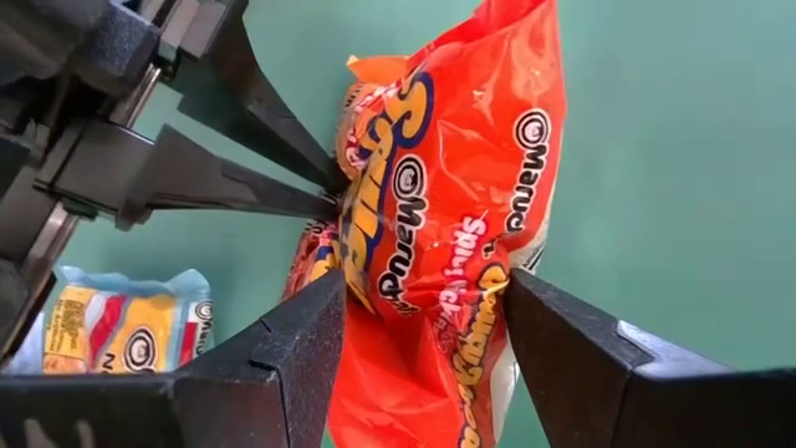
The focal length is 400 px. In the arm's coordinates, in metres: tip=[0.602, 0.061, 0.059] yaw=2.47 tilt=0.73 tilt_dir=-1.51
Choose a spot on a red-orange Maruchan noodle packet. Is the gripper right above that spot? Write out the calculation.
Red-orange Maruchan noodle packet: at (460, 187)
Where the gripper would land: (436, 293)
Offset right in the picture: about 0.012 m
Offset up in the picture: about 0.026 m
Picture right, in the arm's axes = (cos(yaw), sin(yaw)) = (cos(2.47), sin(2.47)) = (-0.783, 0.622)
Picture up, in the arm's axes = (-sin(yaw), cos(yaw)) = (-0.622, -0.783)
Move = offset right * picture right + offset up * picture up = 0.012 * (-0.783, 0.622) + 0.026 * (-0.622, -0.783) = (-0.026, -0.013) m
Target = tip + move = (0.602, 0.061) + (-0.026, -0.013) = (0.576, 0.048) m
Length of the move = sqrt((-0.026)^2 + (-0.013)^2) = 0.029 m
Lined up (within 0.02 m)? 0.029 >= 0.02, so no
